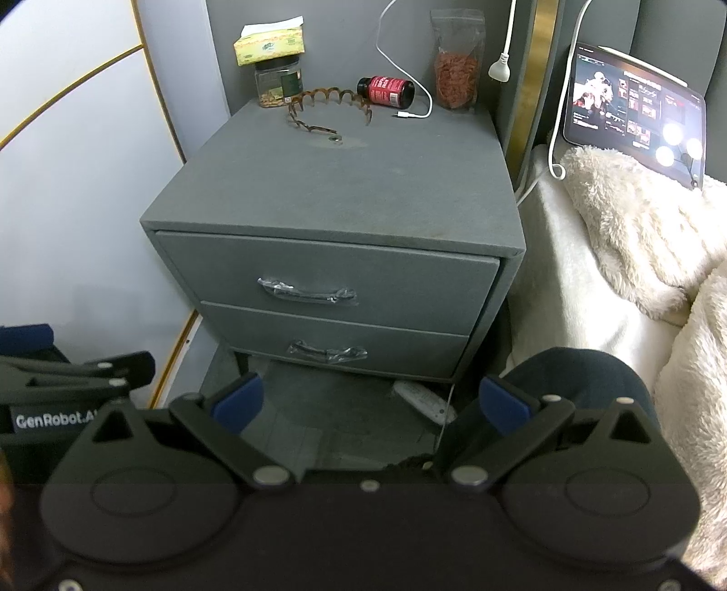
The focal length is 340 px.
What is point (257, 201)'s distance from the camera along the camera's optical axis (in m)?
0.378

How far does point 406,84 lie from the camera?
480 mm

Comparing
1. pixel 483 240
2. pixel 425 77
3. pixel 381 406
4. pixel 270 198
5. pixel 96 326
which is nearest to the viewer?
pixel 483 240

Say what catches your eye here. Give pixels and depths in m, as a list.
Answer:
- tablet [634,113]: 0.316 m
- fluffy blanket [636,227]: 0.282 m

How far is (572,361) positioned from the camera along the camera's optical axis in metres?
0.180

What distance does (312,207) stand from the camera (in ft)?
1.193

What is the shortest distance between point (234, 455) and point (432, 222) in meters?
0.319

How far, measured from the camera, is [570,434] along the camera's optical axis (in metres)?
0.067

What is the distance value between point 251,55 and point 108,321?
0.521 meters

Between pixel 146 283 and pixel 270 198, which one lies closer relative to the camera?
pixel 270 198

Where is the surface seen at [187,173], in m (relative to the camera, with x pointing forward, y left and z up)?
(0.427, 0.272, 0.185)

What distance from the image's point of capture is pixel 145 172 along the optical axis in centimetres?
48.8

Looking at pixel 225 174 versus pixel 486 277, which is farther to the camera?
pixel 225 174

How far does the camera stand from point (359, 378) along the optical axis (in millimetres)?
742

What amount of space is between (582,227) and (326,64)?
545mm

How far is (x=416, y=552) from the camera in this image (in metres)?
0.039

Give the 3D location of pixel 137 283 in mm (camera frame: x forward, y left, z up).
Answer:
(525, 435, 28)

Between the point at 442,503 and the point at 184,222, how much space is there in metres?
0.418
